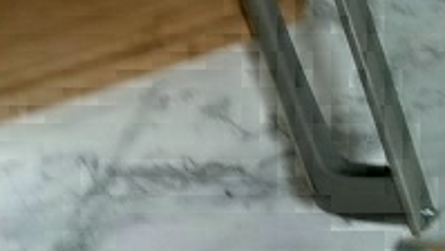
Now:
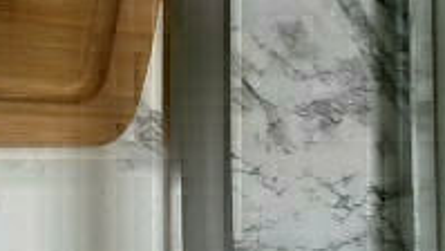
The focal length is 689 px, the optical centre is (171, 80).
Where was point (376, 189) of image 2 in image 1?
out of view
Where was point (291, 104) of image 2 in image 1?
out of view
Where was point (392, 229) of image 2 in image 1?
out of view
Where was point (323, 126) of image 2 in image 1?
out of view
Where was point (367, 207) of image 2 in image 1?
out of view
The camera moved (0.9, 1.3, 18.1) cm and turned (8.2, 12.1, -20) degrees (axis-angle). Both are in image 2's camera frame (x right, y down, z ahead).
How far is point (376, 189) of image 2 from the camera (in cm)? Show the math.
Match in image 1: out of view, so can't triangulate
Estimated depth ~ 32.6 cm
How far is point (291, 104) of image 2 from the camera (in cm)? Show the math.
Match in image 1: out of view, so can't triangulate
Estimated depth ~ 30.1 cm
